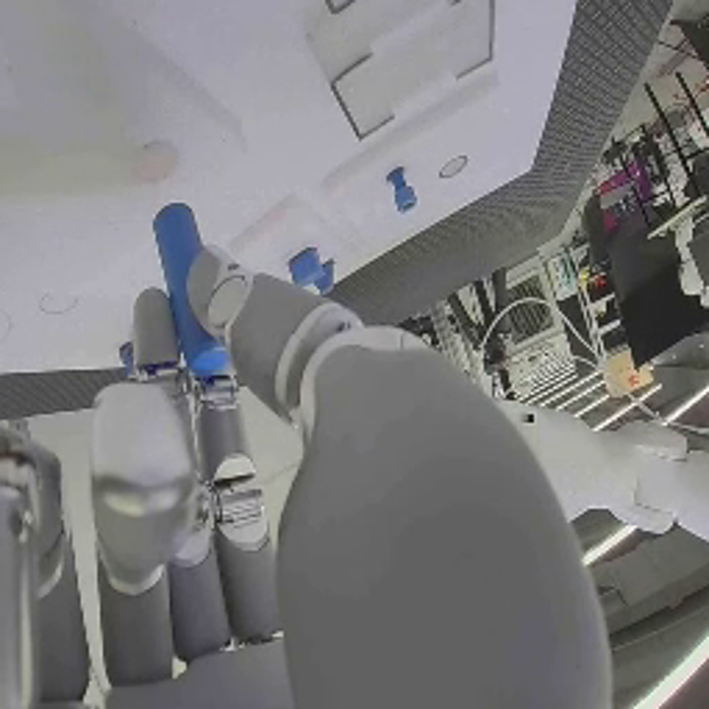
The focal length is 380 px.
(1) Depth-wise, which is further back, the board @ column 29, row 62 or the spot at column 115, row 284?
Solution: spot at column 115, row 284
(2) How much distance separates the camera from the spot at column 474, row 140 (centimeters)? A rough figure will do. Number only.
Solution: 23
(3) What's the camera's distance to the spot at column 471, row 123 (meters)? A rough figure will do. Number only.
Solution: 0.21
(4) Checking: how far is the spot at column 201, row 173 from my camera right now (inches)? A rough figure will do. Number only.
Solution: 6
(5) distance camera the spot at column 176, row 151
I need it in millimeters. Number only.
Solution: 139
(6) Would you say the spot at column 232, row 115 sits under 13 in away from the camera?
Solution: Yes
